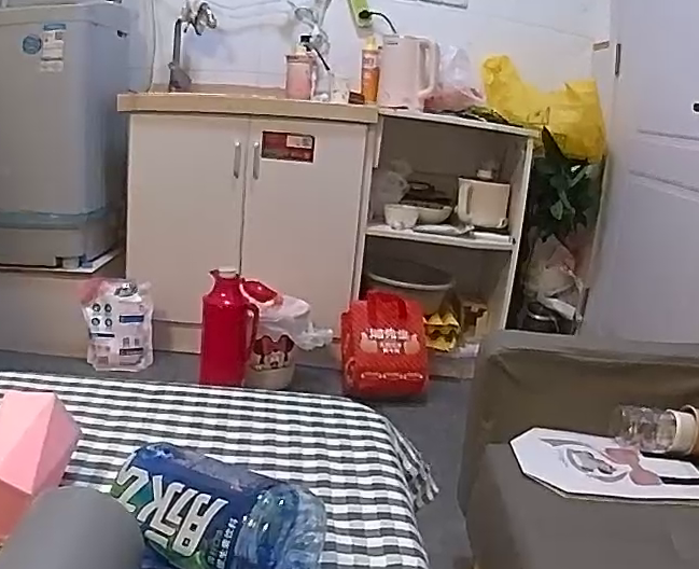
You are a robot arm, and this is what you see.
Question: From this vantage point, how far off is the surface at (84, 153)? Round it.
Answer: 6 ft

Question: How far does the surface at (158, 396) lie from the point of view of this shot? Round it.
Answer: 2 ft

Question: Depth of the surface at (446, 331) minus depth of the surface at (661, 144)? Round it.
Answer: 1 ft

Question: Can you measure the surface at (661, 144) to the surface at (683, 531)? Round it.
Answer: 4 ft

Question: What's the straight distance from the surface at (305, 479) over to the surface at (84, 153)? Round it.
Answer: 5 ft

